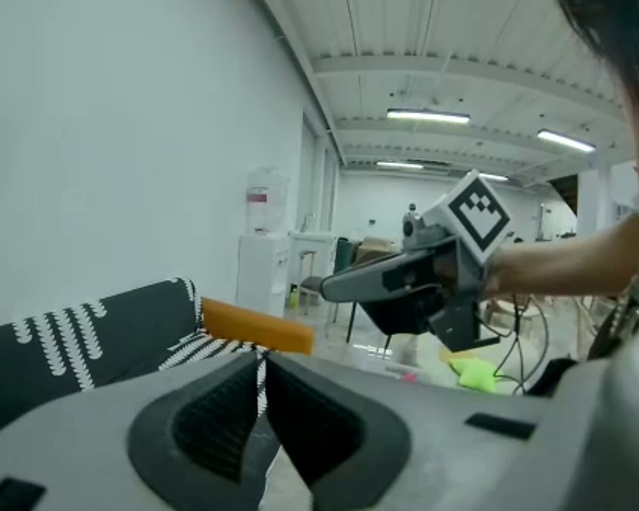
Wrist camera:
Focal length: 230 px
What depth does the camera see the point at [282, 35] at? 1.65 m
Depth estimate for the point at [377, 128], please. 3.96 m
Say the depth of the point at [351, 157]. 5.22 m
